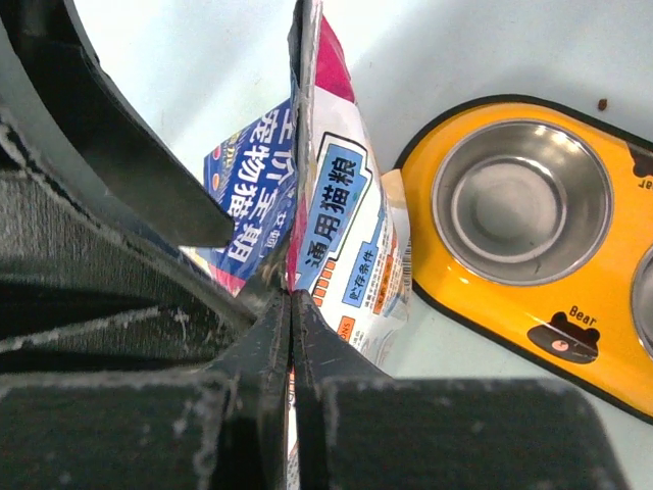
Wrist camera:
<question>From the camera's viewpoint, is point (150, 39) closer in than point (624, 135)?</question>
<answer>nope</answer>
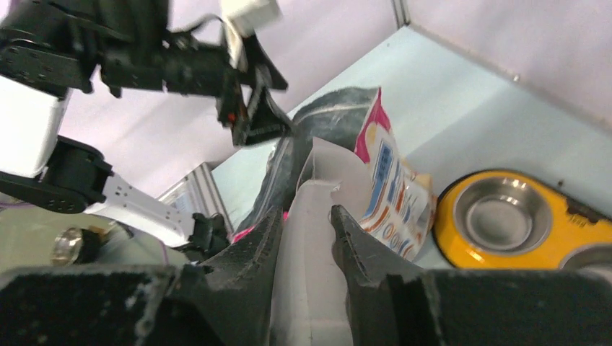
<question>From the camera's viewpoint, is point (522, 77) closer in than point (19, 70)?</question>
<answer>nope</answer>
